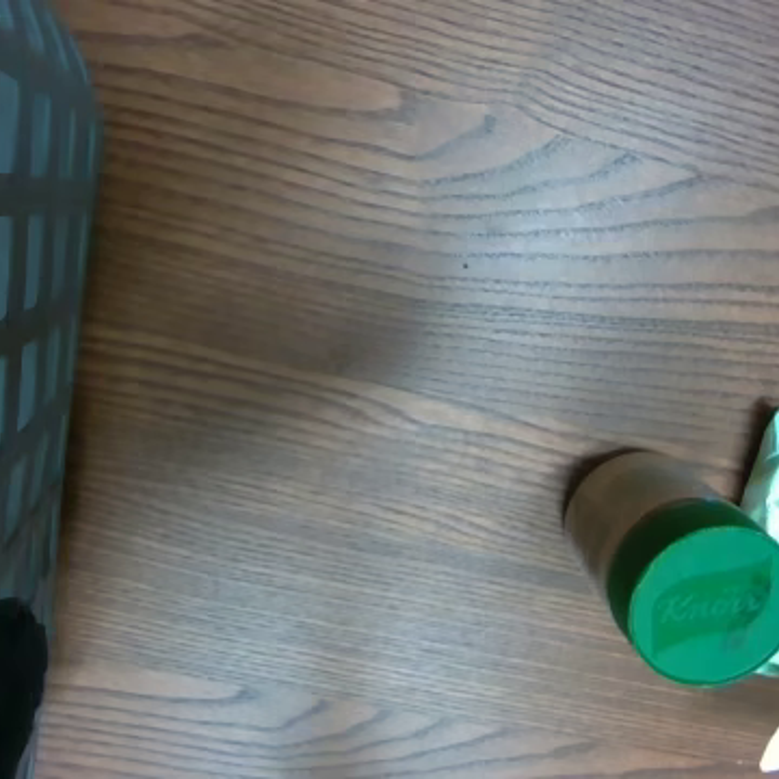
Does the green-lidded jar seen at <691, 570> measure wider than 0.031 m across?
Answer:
yes
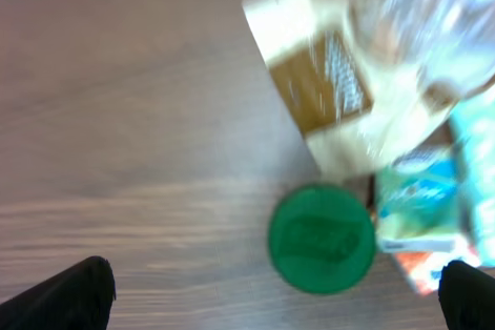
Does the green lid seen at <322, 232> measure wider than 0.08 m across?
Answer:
no
